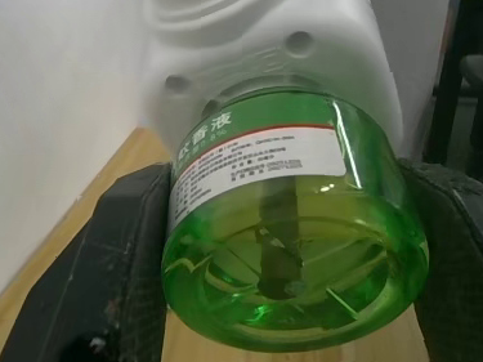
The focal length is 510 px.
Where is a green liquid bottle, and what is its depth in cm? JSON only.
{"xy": [298, 249], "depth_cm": 7.2}
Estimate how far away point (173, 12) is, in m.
0.095
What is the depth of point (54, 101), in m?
0.402
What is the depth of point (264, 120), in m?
0.080
